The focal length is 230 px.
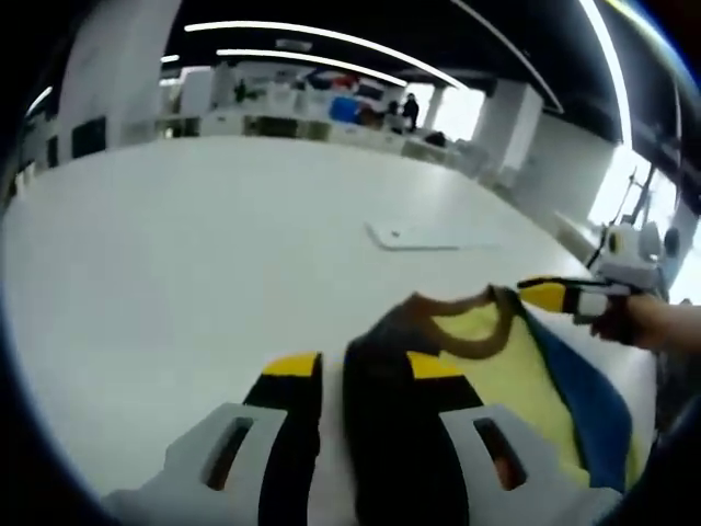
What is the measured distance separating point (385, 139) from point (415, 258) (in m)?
2.11

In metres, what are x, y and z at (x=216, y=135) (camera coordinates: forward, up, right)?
(1.472, 1.000, -1.193)

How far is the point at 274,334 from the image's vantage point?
0.14m

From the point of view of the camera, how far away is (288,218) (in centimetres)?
26.8

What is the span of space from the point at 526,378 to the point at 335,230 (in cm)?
25.6

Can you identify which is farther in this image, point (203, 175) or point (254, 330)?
point (203, 175)

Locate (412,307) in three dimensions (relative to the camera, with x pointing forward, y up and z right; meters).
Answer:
(0.179, -0.041, 0.041)

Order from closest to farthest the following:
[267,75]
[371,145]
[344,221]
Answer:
[344,221]
[371,145]
[267,75]

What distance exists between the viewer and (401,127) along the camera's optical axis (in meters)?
2.22

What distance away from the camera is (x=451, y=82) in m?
4.45

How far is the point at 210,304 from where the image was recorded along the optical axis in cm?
14.5

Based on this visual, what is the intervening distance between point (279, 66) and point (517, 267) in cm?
835.4

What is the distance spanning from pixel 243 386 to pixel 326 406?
0.05 m

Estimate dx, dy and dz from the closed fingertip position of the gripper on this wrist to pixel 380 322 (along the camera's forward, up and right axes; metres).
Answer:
(0.035, 0.004, 0.017)

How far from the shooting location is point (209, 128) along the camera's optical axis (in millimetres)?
1406

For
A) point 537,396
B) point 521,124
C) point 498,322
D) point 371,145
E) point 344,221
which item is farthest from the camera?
point 521,124

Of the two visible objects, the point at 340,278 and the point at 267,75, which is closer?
the point at 340,278

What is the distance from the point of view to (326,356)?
5.58 inches

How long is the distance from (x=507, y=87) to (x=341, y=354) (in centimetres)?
480.8

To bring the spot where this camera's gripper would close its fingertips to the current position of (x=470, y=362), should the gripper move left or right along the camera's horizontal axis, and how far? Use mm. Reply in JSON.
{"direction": "right", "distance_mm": 89}

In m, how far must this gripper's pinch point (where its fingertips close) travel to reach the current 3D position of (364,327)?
0.05

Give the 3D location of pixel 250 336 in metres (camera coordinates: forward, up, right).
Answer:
(0.137, -0.054, -0.073)

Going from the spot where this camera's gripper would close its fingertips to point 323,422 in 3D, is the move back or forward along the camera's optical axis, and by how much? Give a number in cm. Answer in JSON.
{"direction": "back", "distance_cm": 2.0}

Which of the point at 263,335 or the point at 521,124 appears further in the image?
the point at 521,124

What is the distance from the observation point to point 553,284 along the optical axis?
17.4 centimetres

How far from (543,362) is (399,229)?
0.25 metres

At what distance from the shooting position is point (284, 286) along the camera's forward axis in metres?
0.18
